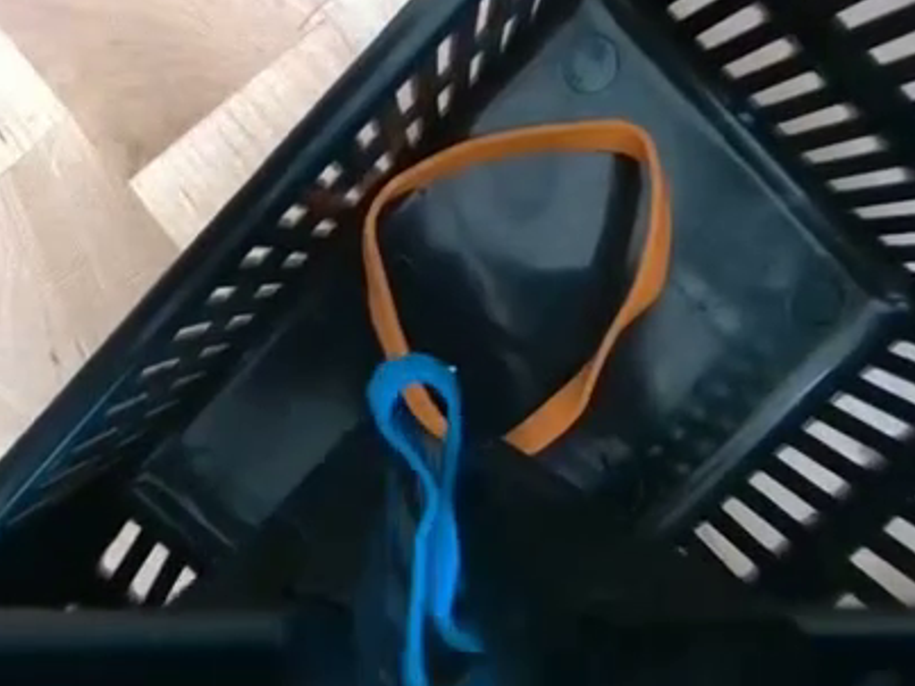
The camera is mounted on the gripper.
Say the depth of the black slatted basket seen at x=816, y=266. (Unit: centimetres)
13.6

Which way is the black slatted basket seen at x=816, y=266 from the fingertips, left or right, and how far (centimetres)? Use signs: + is right.
7.4

In its own camera frame, must the tool tip rise or drop to point straight at the black slatted basket seen at x=816, y=266?
up

